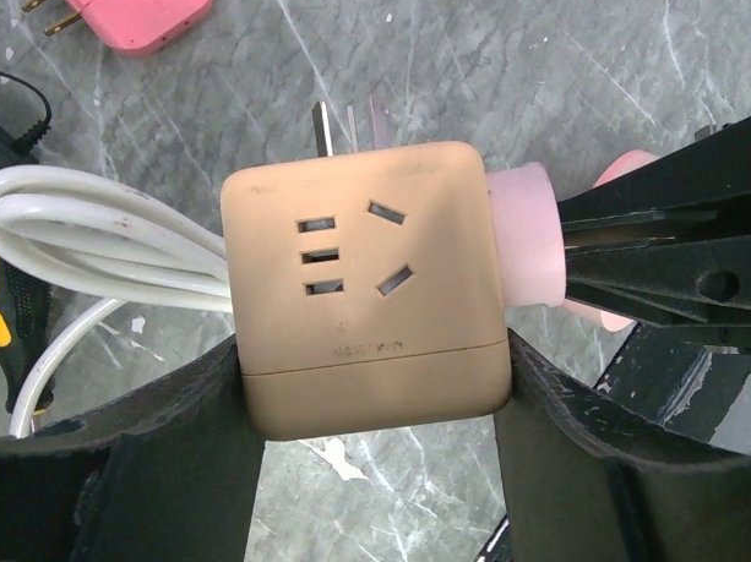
Q: If a plate must go to the right of both the tan cube socket and the pink plug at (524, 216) in the image, which one must it go beside, the tan cube socket or the pink plug?
A: the pink plug
Q: To shove the pink plug toward the middle of the image, which side of it do you press on, right or left?
A: right
